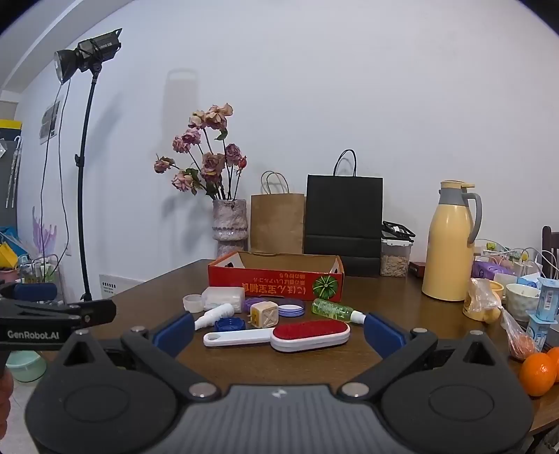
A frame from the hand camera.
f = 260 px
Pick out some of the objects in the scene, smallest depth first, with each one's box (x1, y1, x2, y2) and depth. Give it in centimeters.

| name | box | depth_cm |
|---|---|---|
| red and white lint brush | [203, 320, 350, 352] | 37.7 |
| blue round lid | [214, 317, 246, 332] | 43.7 |
| white bottle | [195, 303, 235, 330] | 44.0 |
| green bottle | [312, 298, 365, 324] | 50.5 |
| blue round lid | [278, 304, 304, 312] | 53.3 |
| yellow thermos jug | [422, 181, 482, 301] | 54.2 |
| red cardboard box | [208, 251, 344, 302] | 58.7 |
| red cardboard box | [408, 262, 426, 278] | 79.4 |
| clear square container | [380, 239, 413, 277] | 79.9 |
| black paper bag | [304, 149, 383, 277] | 81.1 |
| marble flower vase | [212, 199, 248, 257] | 89.3 |
| brown paper bag | [250, 171, 305, 254] | 90.7 |

